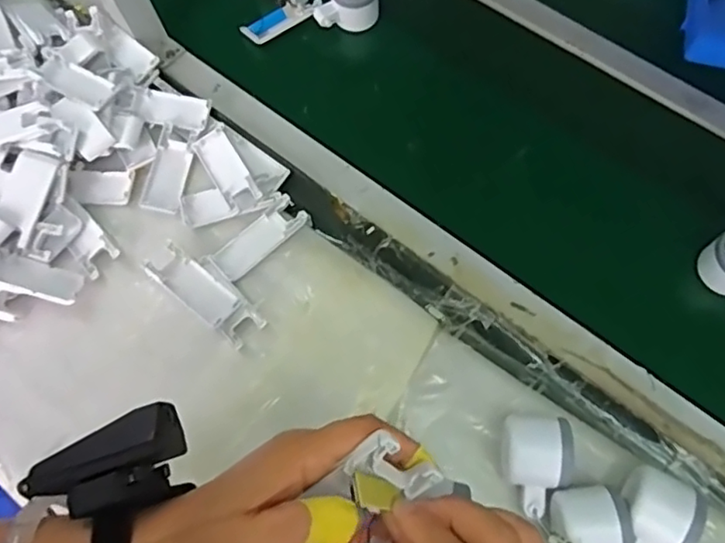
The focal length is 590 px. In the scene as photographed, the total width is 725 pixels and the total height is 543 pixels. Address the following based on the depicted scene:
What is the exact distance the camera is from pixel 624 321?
0.792 metres

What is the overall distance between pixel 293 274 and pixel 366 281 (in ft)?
0.246

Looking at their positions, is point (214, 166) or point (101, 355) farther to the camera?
point (214, 166)

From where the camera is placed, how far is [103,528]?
30.1cm

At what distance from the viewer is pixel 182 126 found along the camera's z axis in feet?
2.194

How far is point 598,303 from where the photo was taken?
81.3 cm

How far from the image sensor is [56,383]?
1.935 feet

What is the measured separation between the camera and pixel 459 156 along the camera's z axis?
0.838m

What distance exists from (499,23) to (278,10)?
0.287m

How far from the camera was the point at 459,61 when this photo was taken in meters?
0.768

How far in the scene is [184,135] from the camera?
667 mm

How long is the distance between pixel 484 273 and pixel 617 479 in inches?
8.95

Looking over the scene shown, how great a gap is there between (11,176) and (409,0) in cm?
51.3

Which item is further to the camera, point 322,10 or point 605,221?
point 605,221

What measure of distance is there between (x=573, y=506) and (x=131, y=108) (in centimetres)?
60.7

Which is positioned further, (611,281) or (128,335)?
(611,281)

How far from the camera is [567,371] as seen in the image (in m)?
0.569

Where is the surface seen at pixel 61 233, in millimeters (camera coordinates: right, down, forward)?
(-309, -40, 626)

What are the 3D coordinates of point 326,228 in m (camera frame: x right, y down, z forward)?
(-0.039, -0.047, 0.636)

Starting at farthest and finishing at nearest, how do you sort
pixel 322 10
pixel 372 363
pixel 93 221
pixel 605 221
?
1. pixel 605 221
2. pixel 322 10
3. pixel 93 221
4. pixel 372 363

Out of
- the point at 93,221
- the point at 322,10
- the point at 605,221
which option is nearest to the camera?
the point at 93,221

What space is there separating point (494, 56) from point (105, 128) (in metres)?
0.486

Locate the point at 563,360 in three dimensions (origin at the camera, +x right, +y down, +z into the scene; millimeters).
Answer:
(198, 88, 573)
